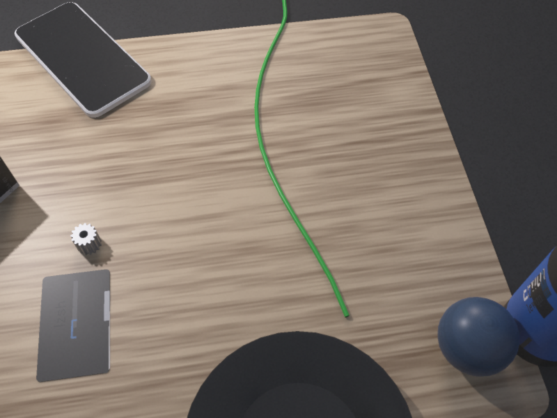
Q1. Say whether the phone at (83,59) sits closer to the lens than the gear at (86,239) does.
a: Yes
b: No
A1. b

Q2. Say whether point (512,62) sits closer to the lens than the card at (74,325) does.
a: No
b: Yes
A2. a

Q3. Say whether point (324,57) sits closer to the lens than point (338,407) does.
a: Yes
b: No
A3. b

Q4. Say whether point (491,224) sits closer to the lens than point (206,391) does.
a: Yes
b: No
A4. b

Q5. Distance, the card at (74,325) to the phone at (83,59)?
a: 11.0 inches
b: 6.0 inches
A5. a

